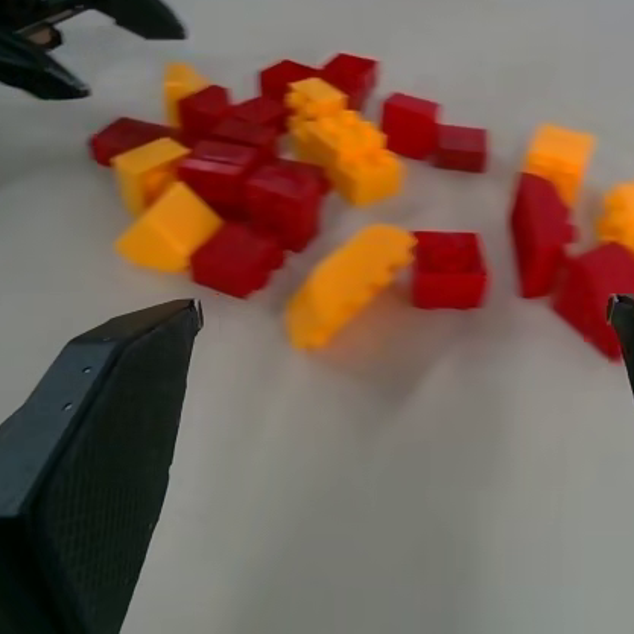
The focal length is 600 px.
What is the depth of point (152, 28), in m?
0.36
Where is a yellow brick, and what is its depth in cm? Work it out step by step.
Pixel: (356, 269)
Edges: (289, 334), (402, 229)
Size in the image = √((402 - 289)² + (334 - 229)²) = 154 px
Real size ≈ 6.5 cm
Depth = focal length × real size / size in the image = 600 × 6.5 / 154 = 25.3 cm
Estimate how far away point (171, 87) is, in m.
0.34
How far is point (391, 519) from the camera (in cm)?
19.4
